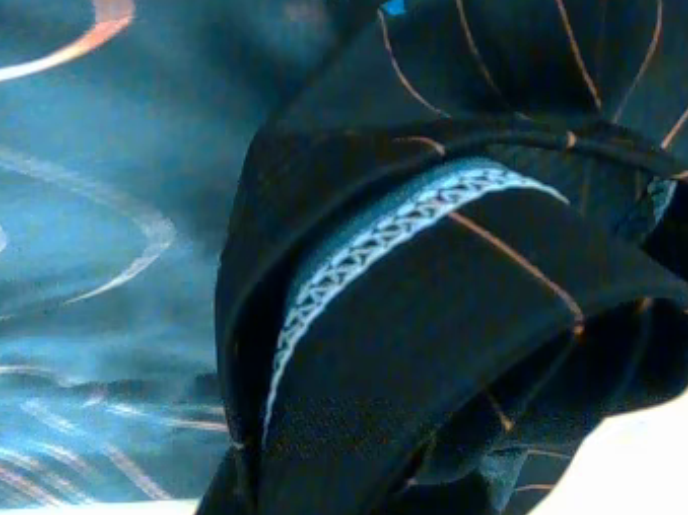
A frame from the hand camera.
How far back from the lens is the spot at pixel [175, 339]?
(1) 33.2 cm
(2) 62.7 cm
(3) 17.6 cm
(3) 17.6 cm
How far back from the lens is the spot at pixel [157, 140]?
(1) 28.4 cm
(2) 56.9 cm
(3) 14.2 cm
(3) 14.2 cm
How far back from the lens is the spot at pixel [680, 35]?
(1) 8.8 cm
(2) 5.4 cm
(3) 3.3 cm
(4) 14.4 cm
(4) 14.4 cm
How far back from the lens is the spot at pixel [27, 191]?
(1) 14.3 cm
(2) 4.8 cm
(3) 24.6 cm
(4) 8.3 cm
(1) 14.3 cm
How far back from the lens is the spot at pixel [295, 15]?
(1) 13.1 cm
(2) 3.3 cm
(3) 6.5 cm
(1) 13.1 cm
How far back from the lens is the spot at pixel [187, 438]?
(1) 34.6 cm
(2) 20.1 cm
(2) 20.1 cm
